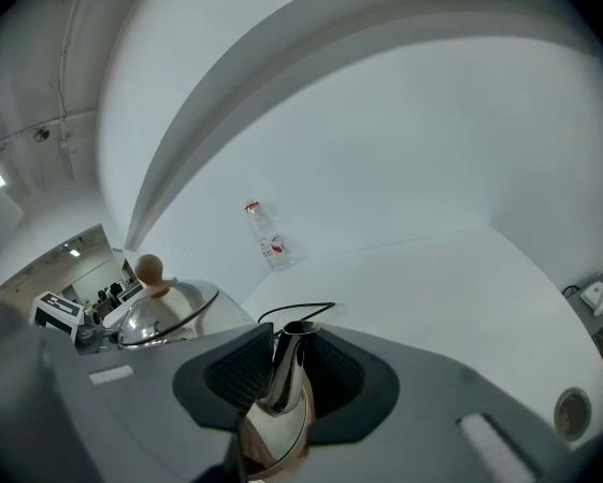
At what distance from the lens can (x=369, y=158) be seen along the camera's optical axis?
16.25 inches

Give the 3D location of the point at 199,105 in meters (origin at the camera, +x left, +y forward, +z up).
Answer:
(0.362, 0.424, 0.496)

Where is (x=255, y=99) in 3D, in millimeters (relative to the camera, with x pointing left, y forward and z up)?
(151, 438, 485)

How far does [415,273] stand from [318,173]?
38.8 cm

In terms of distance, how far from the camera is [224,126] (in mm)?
521

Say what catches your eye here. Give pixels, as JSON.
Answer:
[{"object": "spout", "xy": [290, 349]}]

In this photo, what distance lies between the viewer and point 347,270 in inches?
18.41

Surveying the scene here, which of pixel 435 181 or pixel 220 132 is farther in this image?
pixel 220 132

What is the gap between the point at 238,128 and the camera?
1.665ft

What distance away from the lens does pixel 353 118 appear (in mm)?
379

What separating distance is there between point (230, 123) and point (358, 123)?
460mm

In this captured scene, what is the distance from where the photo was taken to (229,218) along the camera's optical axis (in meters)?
0.72

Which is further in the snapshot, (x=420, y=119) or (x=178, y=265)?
(x=178, y=265)

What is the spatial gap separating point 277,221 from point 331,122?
38.5cm

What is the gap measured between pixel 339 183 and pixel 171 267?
1.74m

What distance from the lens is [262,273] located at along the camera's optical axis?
0.79 meters

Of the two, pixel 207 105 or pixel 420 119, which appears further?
pixel 207 105

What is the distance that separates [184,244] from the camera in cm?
102.5
